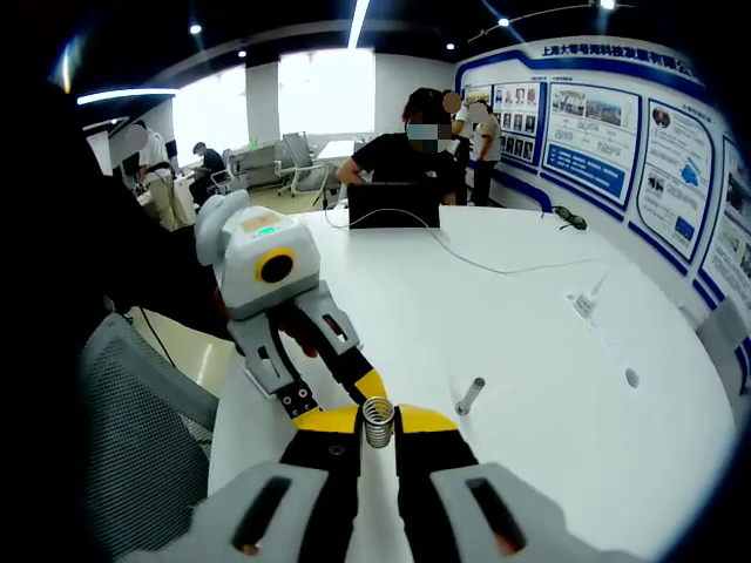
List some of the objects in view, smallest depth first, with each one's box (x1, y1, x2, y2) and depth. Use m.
1. silver metal cylinder: [455, 378, 485, 415], 0.227 m
2. black laptop: [347, 182, 444, 229], 0.568 m
3. sunglasses: [553, 206, 587, 230], 0.695 m
4. gray mesh chair: [277, 134, 330, 197], 2.026 m
5. gray mesh chair: [210, 149, 237, 195], 3.076 m

